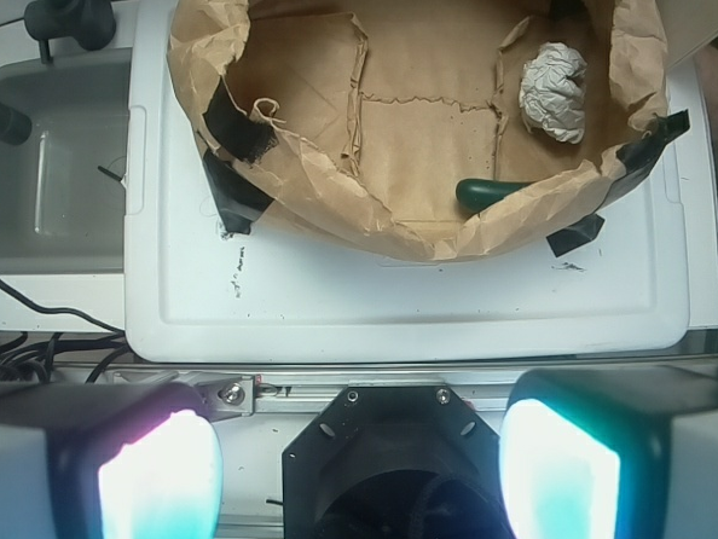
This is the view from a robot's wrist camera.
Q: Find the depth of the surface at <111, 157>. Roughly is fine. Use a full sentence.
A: The surface at <111, 157> is at a depth of 0.34 m.
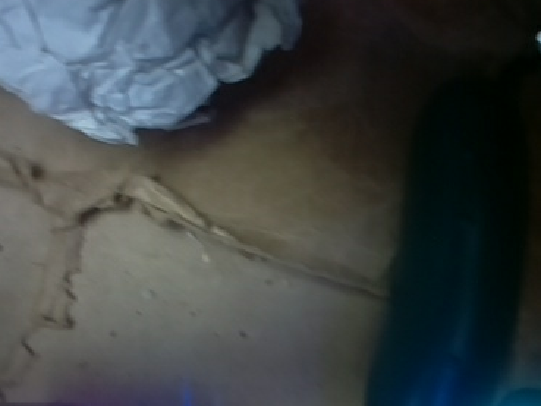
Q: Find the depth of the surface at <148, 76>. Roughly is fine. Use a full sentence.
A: The surface at <148, 76> is at a depth of 0.08 m.
